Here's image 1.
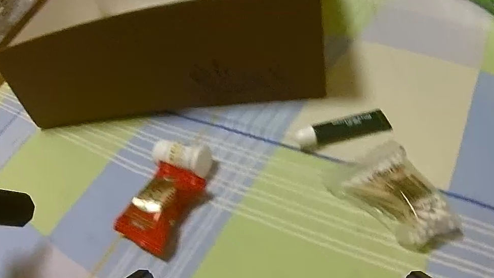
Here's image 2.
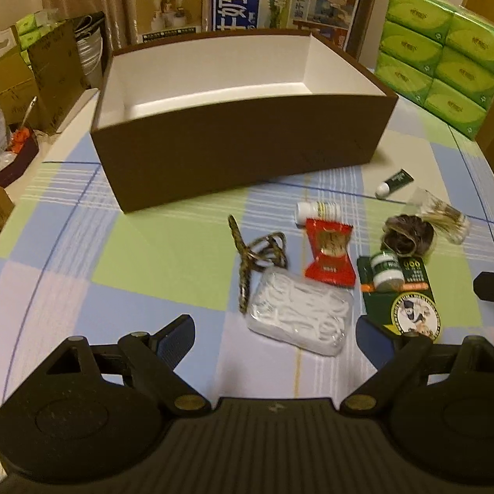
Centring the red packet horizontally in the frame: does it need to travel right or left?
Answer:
left
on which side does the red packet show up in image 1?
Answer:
left
